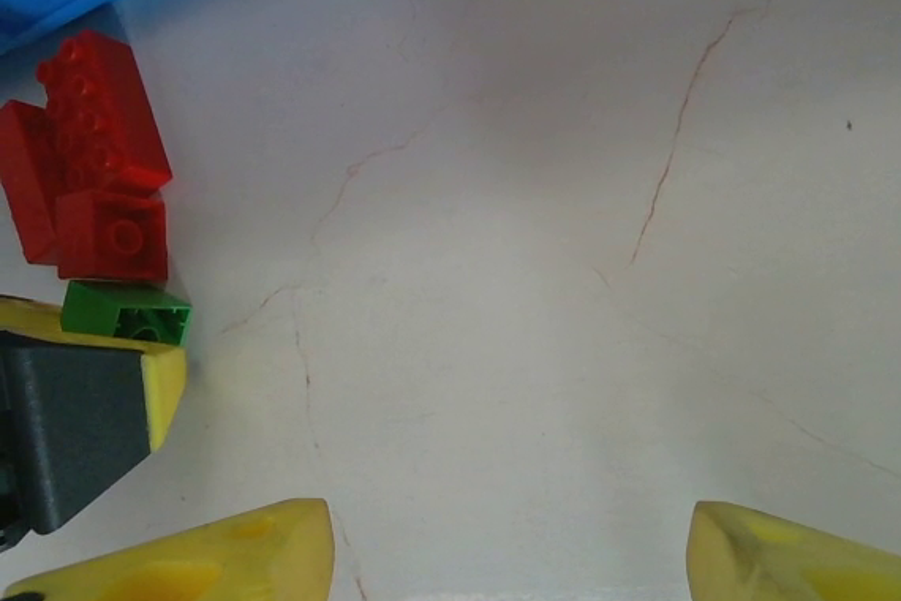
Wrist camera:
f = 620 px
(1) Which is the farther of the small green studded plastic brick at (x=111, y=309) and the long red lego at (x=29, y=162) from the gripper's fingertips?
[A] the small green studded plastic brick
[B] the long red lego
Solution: B
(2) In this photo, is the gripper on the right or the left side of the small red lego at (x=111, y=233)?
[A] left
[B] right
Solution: B
